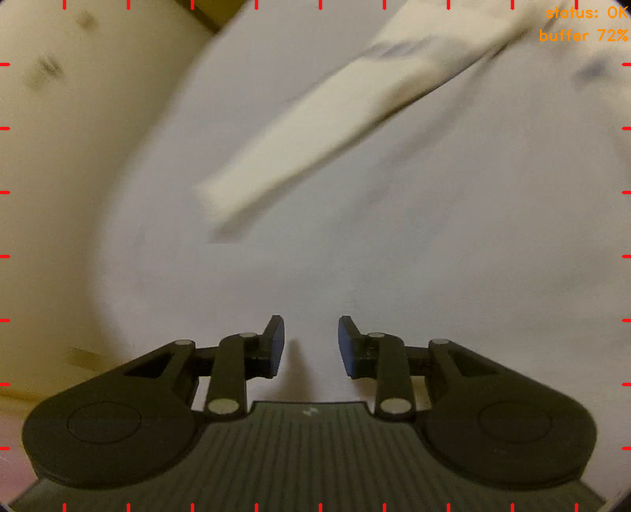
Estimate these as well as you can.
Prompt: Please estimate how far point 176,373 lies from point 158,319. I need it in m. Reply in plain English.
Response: The actual distance between point 176,373 and point 158,319 is close to 0.257 m.

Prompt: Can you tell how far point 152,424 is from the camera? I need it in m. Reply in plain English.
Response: Seen from the camera, point 152,424 lies at a depth of 0.050 m.

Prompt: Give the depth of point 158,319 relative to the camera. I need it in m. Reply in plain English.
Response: Along the camera's viewing axis, point 158,319 is 0.290 m out.

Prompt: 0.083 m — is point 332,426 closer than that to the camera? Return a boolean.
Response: true

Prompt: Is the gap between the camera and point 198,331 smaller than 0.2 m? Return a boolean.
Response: false

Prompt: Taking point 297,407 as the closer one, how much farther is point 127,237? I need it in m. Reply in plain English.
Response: Point 127,237 sits deeper in the scene than point 297,407, by 0.325 m.

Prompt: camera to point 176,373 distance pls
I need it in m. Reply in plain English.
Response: The picture puts point 176,373 at a depth of 0.075 m.

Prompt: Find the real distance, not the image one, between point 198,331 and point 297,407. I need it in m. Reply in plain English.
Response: Point 198,331 and point 297,407 are 0.226 m apart.

